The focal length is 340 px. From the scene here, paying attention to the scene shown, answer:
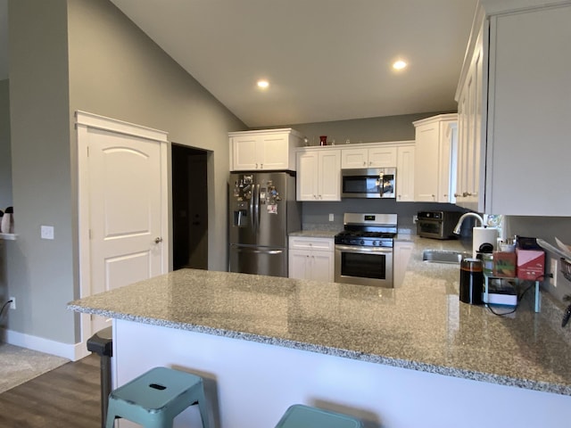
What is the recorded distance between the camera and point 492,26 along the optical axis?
1.26 meters

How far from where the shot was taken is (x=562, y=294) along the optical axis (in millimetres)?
1384

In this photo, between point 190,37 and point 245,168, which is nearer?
point 190,37

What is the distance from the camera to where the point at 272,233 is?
15.1ft

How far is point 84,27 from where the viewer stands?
9.45 feet

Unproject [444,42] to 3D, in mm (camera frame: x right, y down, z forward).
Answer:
(1468, -1584, 3150)

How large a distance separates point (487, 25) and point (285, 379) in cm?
155

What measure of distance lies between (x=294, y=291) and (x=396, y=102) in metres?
3.43

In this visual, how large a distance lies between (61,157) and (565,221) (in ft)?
11.2

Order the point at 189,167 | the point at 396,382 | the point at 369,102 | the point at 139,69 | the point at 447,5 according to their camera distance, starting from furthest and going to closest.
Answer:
the point at 189,167 > the point at 369,102 > the point at 139,69 > the point at 447,5 > the point at 396,382

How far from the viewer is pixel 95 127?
9.82 feet

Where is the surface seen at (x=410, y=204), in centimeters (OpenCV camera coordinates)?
(171, -13, 466)

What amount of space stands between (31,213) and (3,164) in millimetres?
2464

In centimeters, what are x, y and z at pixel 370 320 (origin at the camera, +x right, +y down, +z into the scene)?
(33, 42, 134)

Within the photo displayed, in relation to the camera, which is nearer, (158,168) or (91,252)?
(91,252)

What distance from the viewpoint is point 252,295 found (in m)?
1.67

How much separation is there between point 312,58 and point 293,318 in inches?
120

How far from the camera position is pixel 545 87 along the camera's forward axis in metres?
1.20

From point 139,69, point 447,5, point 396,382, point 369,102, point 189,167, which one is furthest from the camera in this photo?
point 189,167

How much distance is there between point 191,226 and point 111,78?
337 centimetres

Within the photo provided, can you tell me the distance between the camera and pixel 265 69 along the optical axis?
3857 millimetres

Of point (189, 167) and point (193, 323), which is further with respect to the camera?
point (189, 167)

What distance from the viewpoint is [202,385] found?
4.56ft
